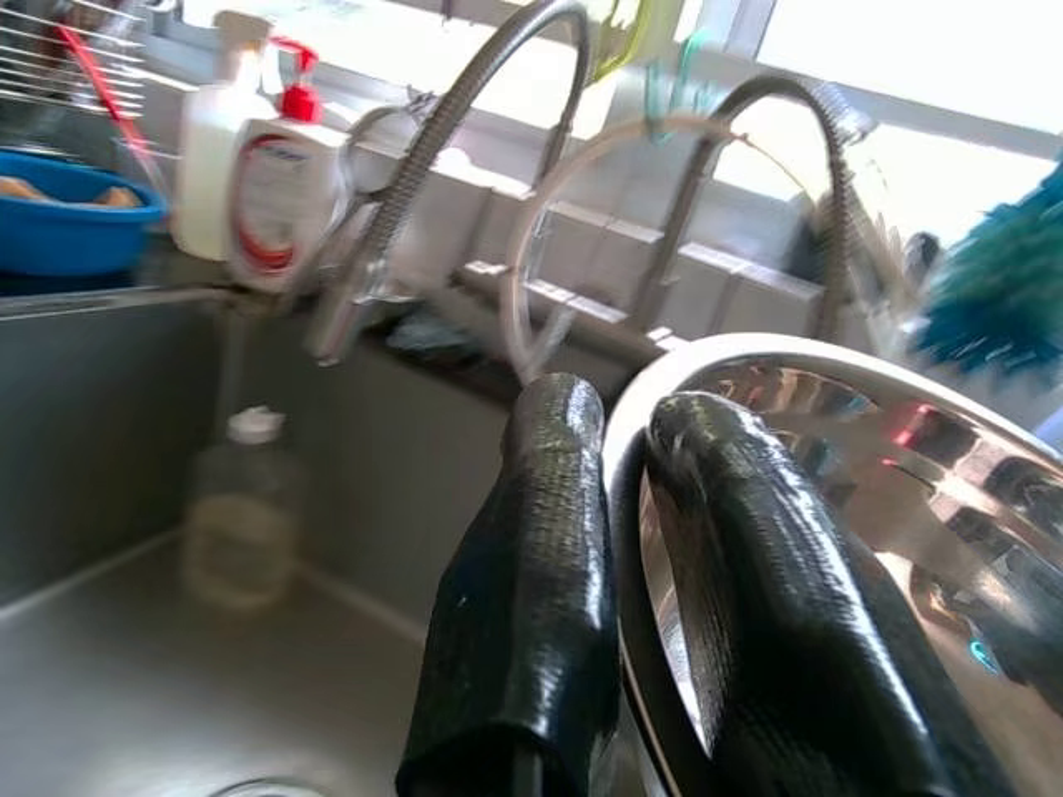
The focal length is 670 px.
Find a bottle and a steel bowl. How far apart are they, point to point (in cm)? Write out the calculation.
Bottle: at (241, 523), depth ≈ 52.5 cm
Steel bowl: at (942, 485), depth ≈ 16.6 cm
Gap in the image plane ≈ 34.4 cm
Depth gap = 52.5 − 16.6 = 35.9 cm
Total distance = √(gap in the image plane² + depth gap²) = √(34.4² + 35.9²) = 49.7 cm
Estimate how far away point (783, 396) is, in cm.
15.0
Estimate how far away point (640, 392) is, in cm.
10.9
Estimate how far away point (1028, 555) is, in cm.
15.8
